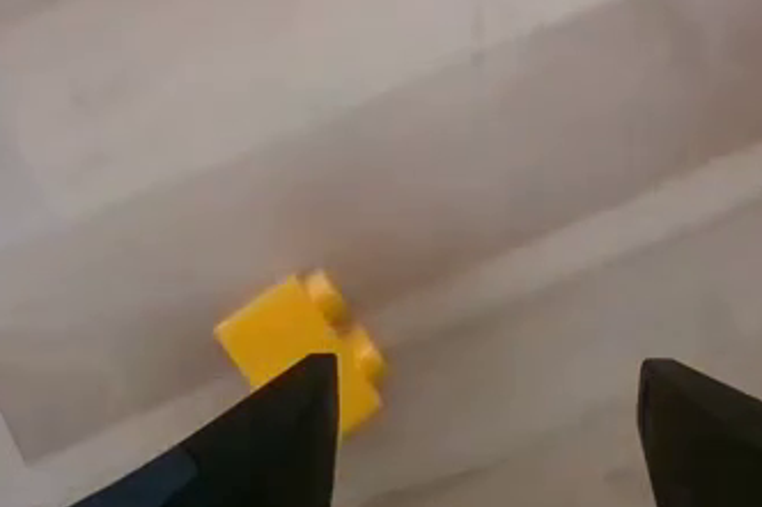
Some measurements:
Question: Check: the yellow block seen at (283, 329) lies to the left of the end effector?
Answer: Yes

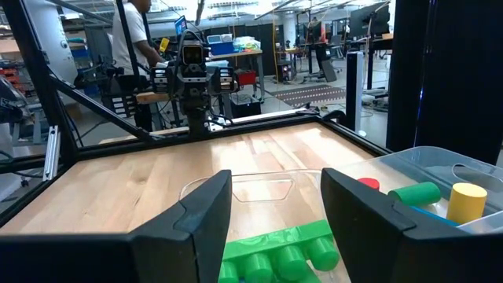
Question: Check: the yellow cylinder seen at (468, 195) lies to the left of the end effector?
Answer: No

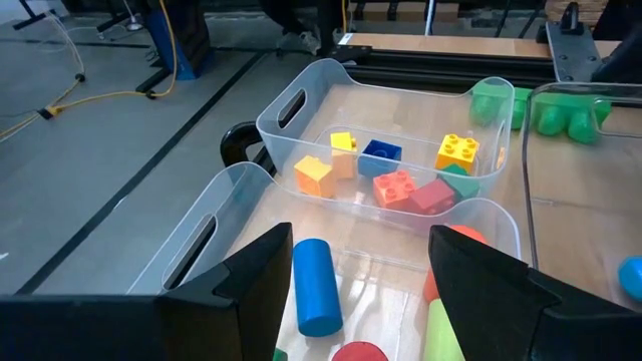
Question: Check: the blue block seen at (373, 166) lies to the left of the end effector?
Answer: No

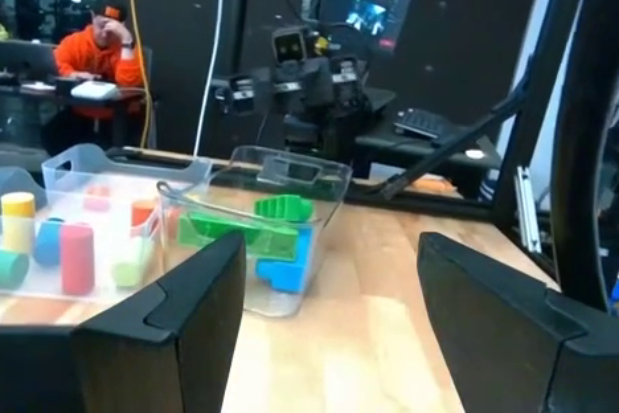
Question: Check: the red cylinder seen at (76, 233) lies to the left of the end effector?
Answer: Yes

